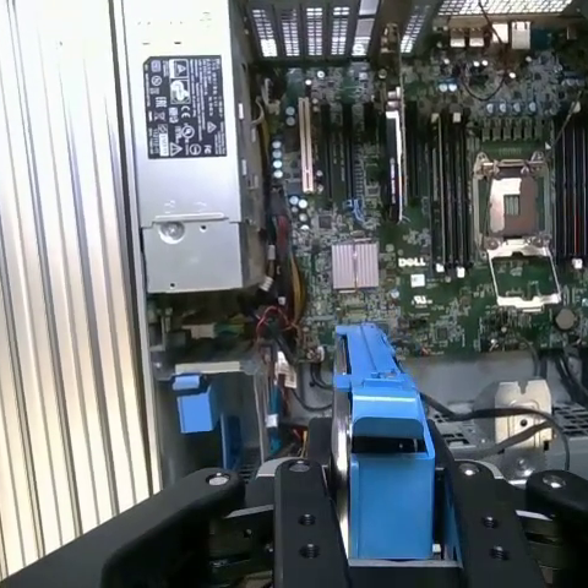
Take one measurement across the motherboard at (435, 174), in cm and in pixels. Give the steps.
Physical span ~ 28.7 cm
Edges: (429, 55), (446, 353)
Apparent span = sqrt((446 - 429)**2 + (353 - 55)**2) = 298 px
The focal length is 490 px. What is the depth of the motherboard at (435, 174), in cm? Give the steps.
Depth = focal length * physical span / apparent span = 490 * 28.7 / 298 = 47.2 cm
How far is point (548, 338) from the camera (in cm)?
48.6
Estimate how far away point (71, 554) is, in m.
0.08
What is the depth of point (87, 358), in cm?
48.8
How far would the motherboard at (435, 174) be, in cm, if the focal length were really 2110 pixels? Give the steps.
Depth = focal length * physical span / apparent span = 2110 * 28.7 / 298 = 203.2 cm
